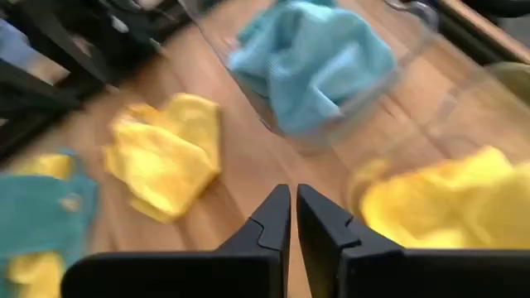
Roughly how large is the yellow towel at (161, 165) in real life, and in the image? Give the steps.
Actual size ~ 15.9 cm
Edges: (161, 110), (163, 221)
Size in the image = sqrt((163 - 161)**2 + (221 - 110)**2) = 111 px
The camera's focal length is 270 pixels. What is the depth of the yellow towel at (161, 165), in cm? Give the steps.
Distance = focal length * actual size / size in the image = 270 * 15.9 / 111 = 38.7 cm
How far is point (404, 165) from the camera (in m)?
0.292
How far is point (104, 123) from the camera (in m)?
0.437
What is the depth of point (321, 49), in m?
0.254
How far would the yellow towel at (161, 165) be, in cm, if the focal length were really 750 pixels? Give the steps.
Distance = focal length * actual size / size in the image = 750 * 15.9 / 111 = 107.4 cm
